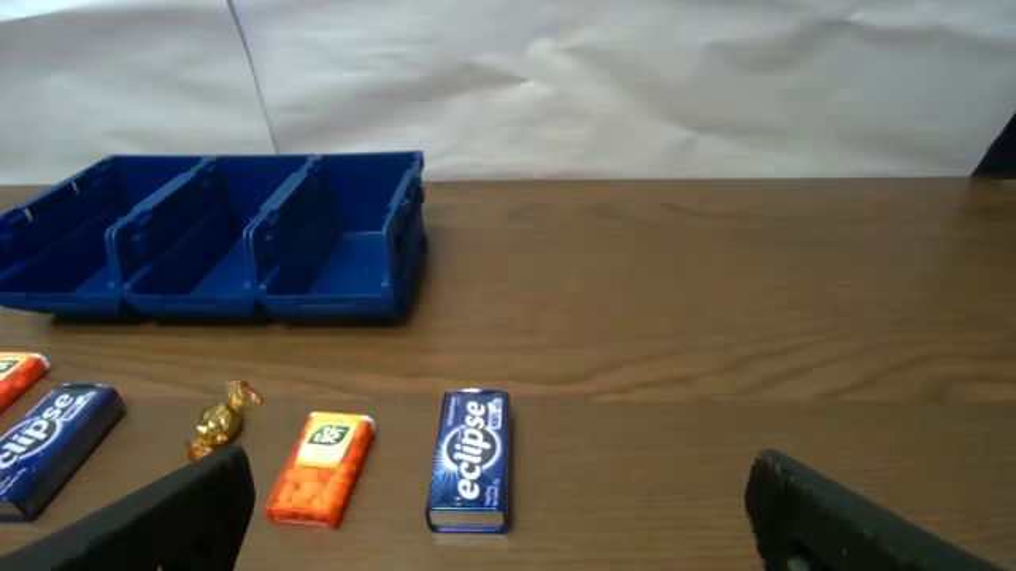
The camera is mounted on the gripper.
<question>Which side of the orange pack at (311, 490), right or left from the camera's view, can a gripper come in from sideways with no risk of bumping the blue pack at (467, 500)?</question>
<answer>left</answer>
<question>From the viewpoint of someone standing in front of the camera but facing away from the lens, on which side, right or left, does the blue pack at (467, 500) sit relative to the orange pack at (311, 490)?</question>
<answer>right</answer>
